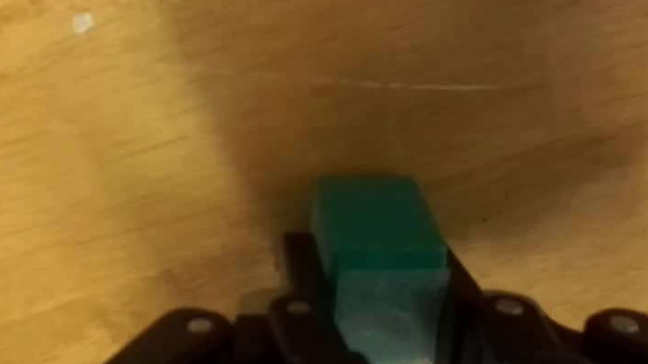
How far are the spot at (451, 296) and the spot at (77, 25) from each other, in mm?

Looks like 98 millimeters.

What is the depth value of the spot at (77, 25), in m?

Depth: 0.143 meters.

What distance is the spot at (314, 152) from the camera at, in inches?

It's 6.4 inches away.

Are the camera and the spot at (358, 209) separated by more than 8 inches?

No.

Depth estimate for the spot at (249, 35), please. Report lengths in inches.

The depth is 5.8 inches.

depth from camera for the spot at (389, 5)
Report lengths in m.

I'd estimate 0.146 meters.

